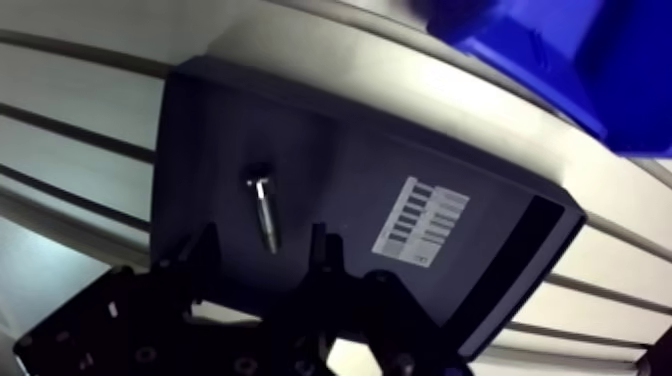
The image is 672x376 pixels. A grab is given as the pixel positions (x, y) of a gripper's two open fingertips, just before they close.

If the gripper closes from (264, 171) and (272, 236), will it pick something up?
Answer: No

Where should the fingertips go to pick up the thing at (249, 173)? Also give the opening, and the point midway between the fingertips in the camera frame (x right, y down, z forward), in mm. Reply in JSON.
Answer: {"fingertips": [[236, 212], [301, 206]], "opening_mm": 34, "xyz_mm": [-33, 6, 195]}

